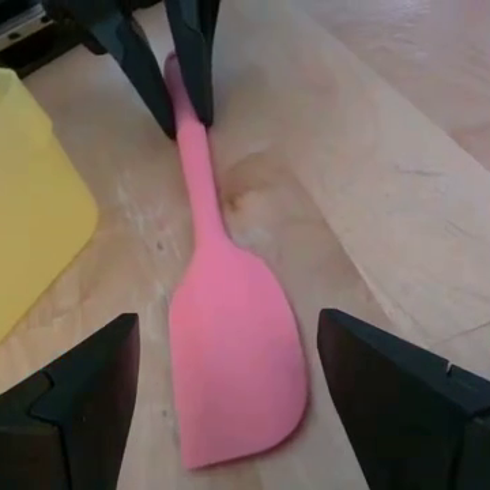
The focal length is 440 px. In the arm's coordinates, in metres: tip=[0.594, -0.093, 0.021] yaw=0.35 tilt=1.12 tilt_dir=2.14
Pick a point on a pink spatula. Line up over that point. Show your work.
Pink spatula: at (240, 379)
Spot straight below the gripper: (240, 347)
Gap right in the image: about -0.001 m
Gap up in the image: about -0.008 m
Image right, in the arm's axes = (cos(yaw), sin(yaw)) = (cos(0.35), sin(0.35)) = (0.939, 0.343)
Image up, in the arm's axes = (-sin(yaw), cos(yaw)) = (-0.343, 0.939)
Move = gap right * image right + gap up * image up = -0.001 * (0.939, 0.343) + (-0.008) * (-0.343, 0.939) = (0.002, -0.008) m
New position = tip + move = (0.594, -0.093) + (0.002, -0.008) = (0.596, -0.101) m
Distance to move = sqrt(0.002^2 + (-0.008)^2) = 0.008 m
Already lined up (within 0.02 m)? 0.008 < 0.02, so yes
